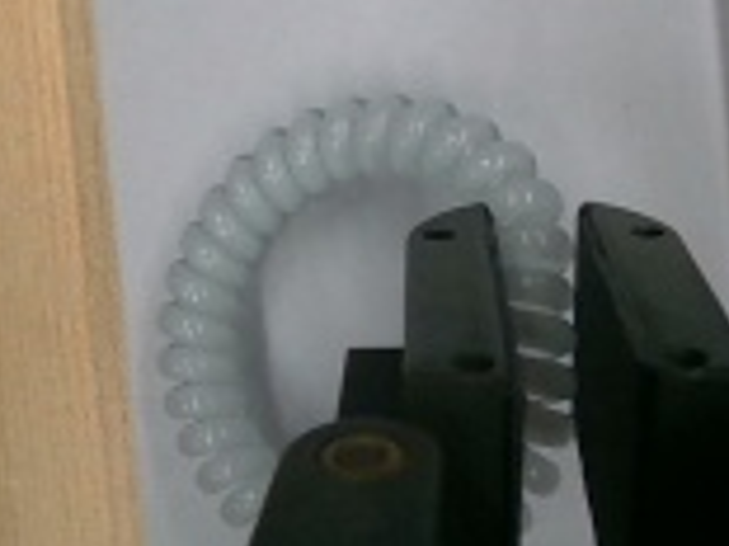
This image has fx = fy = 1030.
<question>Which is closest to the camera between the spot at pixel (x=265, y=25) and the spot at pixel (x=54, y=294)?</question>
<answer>the spot at pixel (x=265, y=25)</answer>
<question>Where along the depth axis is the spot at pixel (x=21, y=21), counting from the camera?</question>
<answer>0.151 m</answer>
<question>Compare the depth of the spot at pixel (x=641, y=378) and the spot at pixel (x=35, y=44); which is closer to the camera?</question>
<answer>the spot at pixel (x=641, y=378)</answer>
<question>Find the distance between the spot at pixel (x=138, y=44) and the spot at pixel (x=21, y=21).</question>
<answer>0.030 m</answer>
